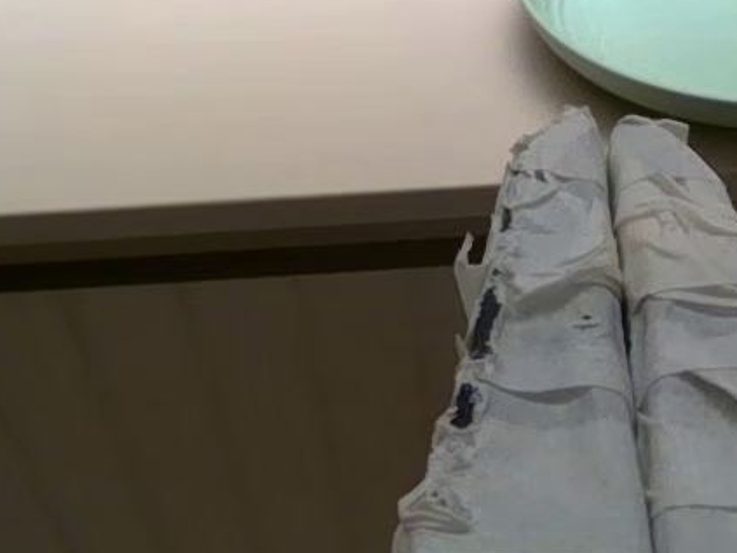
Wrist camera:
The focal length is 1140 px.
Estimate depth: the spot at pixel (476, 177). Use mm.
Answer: Relative to the camera, the spot at pixel (476, 177) sits at a depth of 411 mm.
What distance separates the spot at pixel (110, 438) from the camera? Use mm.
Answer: In this image, the depth of the spot at pixel (110, 438) is roughly 499 mm.
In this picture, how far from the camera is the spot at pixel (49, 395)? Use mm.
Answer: Looking through the camera, the spot at pixel (49, 395) is about 482 mm away.
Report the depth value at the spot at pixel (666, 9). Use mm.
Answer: The depth of the spot at pixel (666, 9) is 469 mm.
